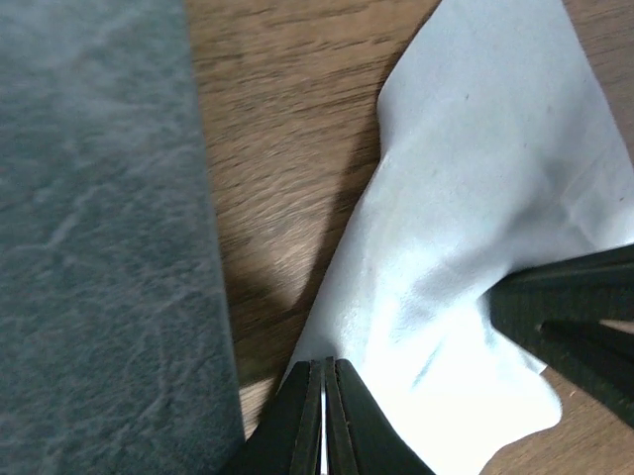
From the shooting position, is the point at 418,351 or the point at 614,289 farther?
the point at 418,351

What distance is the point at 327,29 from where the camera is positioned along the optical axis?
79 millimetres

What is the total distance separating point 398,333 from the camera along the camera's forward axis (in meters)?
0.109

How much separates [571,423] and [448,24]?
0.176m

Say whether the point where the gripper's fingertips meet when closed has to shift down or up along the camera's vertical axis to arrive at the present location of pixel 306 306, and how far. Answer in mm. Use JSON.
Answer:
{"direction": "up", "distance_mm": 18}

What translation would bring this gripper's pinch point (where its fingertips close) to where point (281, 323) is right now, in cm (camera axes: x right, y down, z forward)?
(-1.0, -1.4, 0.2)

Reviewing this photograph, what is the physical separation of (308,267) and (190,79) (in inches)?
1.89

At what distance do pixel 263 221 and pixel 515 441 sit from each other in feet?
0.482

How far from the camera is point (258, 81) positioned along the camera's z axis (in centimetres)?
7.7

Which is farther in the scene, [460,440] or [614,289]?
[460,440]

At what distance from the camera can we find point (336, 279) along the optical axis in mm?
95

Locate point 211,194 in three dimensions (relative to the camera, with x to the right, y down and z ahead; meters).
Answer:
(-0.023, -0.010, 0.080)

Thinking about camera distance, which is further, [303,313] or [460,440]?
[460,440]

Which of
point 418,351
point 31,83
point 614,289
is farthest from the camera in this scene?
point 418,351

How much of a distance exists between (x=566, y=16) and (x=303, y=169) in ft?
0.265

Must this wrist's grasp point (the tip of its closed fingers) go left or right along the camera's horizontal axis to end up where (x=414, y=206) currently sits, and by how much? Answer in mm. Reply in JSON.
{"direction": "right", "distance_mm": 23}

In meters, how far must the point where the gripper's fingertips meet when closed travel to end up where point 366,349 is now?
0.016

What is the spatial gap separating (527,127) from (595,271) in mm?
42

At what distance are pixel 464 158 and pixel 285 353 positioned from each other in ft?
0.226

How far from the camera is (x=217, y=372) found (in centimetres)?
8.5

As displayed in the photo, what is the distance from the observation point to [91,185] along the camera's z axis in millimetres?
66

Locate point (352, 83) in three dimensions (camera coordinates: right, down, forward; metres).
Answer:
(0.007, -0.034, 0.084)

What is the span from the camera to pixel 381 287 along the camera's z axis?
10.2cm

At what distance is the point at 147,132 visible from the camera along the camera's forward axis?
0.068 meters

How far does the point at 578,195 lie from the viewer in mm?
122

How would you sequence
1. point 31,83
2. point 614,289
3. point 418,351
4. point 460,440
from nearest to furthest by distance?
1. point 31,83
2. point 614,289
3. point 418,351
4. point 460,440

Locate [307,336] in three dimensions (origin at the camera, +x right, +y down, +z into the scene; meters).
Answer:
(-0.003, 0.024, 0.098)
